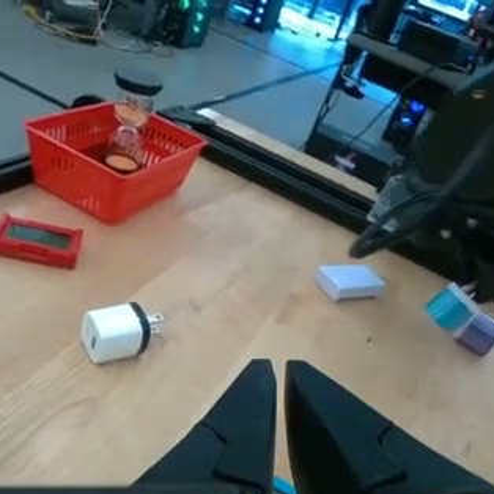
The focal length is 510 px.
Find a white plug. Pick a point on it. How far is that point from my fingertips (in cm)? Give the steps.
Where the fingertips would meet: pixel (277, 378), depth ≈ 11.0 cm
White plug: pixel (120, 328), depth ≈ 31.3 cm
Forward = object depth - fingertip depth = 31.3 - 11.0 = 20.3 cm
Right of the fingertips ≈ -7.8 cm
Down from the fingertips ≈ 0.5 cm
Total distance = sqrt(forward^2 + right^2 + down^2) = sqrt(20.3^2 + (-7.8)^2 + 0.5^2) = 21.8 cm
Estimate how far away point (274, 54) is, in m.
4.937
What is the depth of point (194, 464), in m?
0.064
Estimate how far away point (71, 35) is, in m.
3.857
